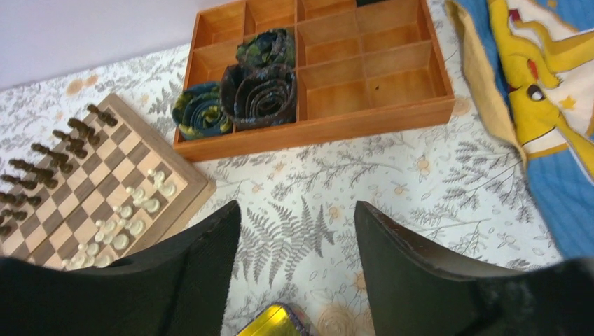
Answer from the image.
How far in front of the tool tip does the blue cloth seen at (562,188) sit along the tool axis, ignoring sideways offset? A rough figure will do. Answer: About 9 cm, forward only.
After a 10 cm push forward along its pointing axis, is the end effector still shy of the tray seen at (374,89)? Answer: yes
Tell me the sideways distance I'd have to cover to line up with the blue cloth seen at (562,188). A rough figure will do. Answer: Probably 25 cm right.
